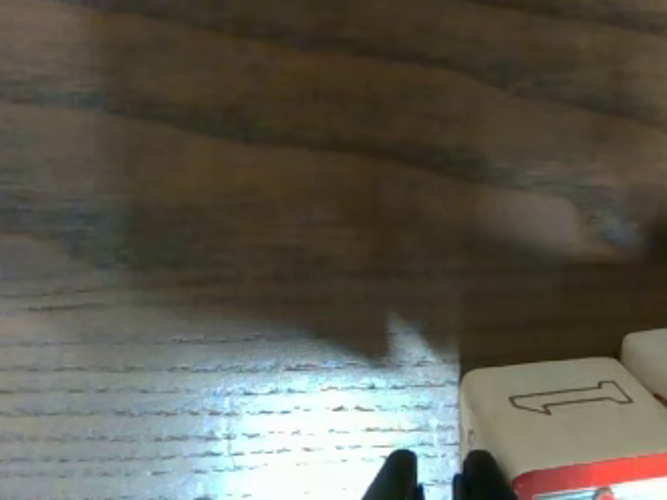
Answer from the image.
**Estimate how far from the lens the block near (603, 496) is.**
From the viewpoint of this photo, the block near (603, 496) is 3.4 in away.

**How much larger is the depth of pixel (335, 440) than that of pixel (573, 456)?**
Along the optical axis, pixel (335, 440) lies beyond pixel (573, 456) by 1.1 in.

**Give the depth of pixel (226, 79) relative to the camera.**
The camera is separated from pixel (226, 79) by 3.8 in.

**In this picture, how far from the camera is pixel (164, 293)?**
From where the picture was taken, pixel (164, 293) is about 4.2 in away.

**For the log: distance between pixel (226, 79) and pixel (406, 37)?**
The 3D distance between pixel (226, 79) and pixel (406, 37) comes to 1.1 in.

